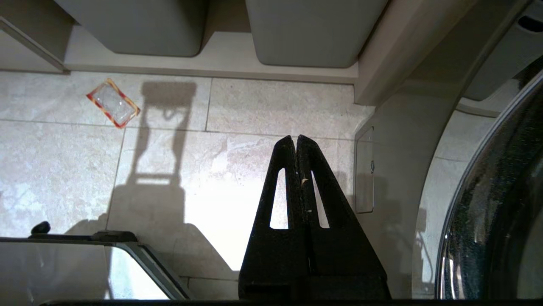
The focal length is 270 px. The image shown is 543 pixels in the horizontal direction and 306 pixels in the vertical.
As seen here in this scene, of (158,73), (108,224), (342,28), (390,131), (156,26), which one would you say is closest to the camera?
(390,131)

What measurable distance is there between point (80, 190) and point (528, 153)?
0.76m

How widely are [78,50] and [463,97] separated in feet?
2.58

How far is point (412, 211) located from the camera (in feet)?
1.07

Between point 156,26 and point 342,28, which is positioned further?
point 156,26

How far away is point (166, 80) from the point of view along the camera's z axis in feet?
2.22

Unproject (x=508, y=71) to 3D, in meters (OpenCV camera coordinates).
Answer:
(0.175, -0.060, 0.199)

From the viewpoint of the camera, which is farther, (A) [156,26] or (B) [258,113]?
(B) [258,113]

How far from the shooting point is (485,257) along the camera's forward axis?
0.23 metres

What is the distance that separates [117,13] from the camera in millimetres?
512

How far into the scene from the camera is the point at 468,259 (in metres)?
0.24

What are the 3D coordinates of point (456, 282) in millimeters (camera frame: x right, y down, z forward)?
(165, 115, 241)

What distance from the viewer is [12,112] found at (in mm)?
668

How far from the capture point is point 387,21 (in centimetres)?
45.9

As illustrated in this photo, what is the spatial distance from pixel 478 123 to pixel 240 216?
47.8 centimetres

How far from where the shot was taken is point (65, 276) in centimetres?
35.5

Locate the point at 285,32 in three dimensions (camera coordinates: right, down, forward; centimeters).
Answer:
(2.7, -22.6, 51.3)

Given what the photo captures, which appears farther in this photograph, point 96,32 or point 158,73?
point 158,73

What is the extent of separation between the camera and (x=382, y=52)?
47.9cm

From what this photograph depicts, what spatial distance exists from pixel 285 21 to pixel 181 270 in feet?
1.76

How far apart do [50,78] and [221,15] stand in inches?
17.97

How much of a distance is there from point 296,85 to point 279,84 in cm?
4.1

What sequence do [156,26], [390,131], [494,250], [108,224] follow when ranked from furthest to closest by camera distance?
[108,224] → [156,26] → [390,131] → [494,250]
